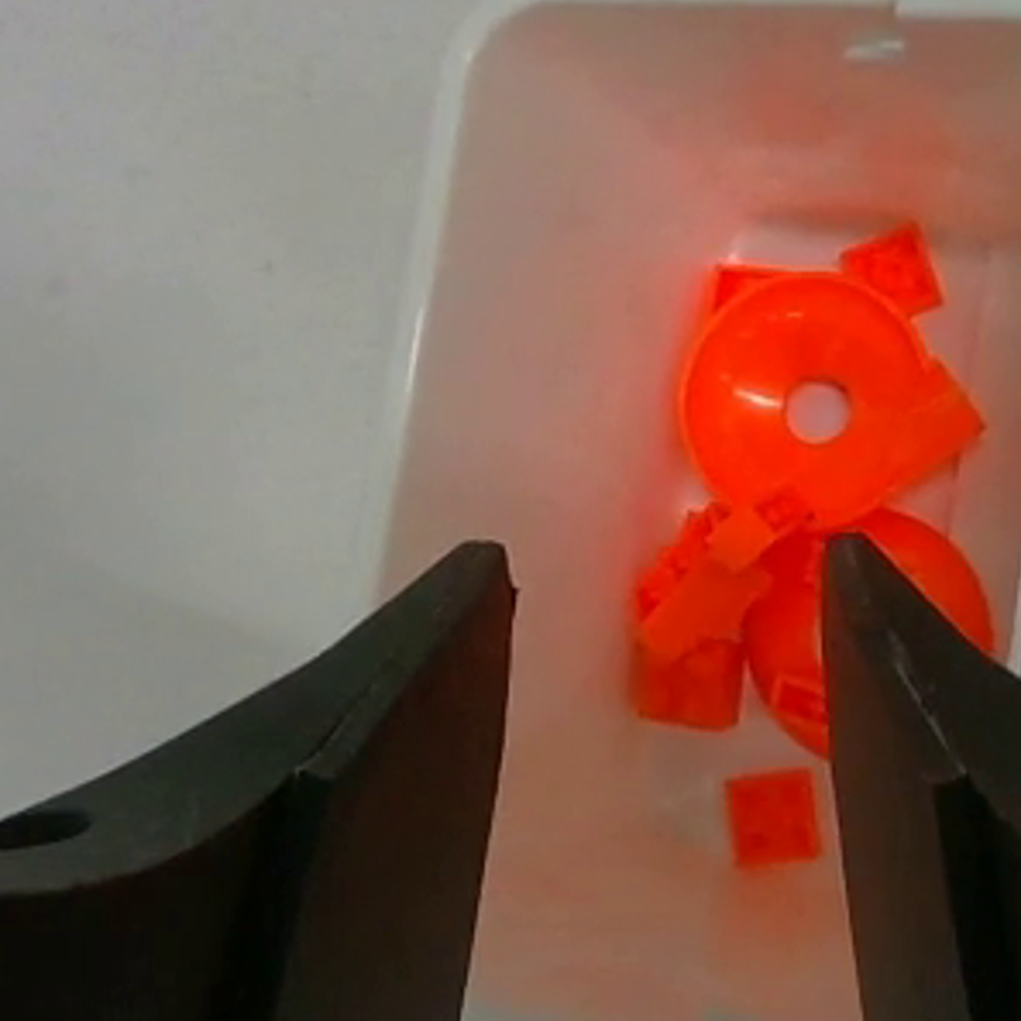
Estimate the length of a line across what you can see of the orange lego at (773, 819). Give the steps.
Real size ≈ 1.5 cm
Endpoints: (768, 775), (779, 861)
Apparent size = √((779 - 768)² + (861 - 775)²) = 87 px
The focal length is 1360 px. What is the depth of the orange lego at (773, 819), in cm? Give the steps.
Distance from the camera = focal length × real size / apparent size = 1360 × 1.5 / 87 = 23.4 cm
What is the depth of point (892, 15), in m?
0.176
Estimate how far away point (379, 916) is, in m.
0.088
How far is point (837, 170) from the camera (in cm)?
23.3
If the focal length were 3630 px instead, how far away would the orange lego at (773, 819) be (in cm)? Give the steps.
Distance from the camera = focal length × real size / apparent size = 3630 × 1.5 / 87 = 62.6 cm
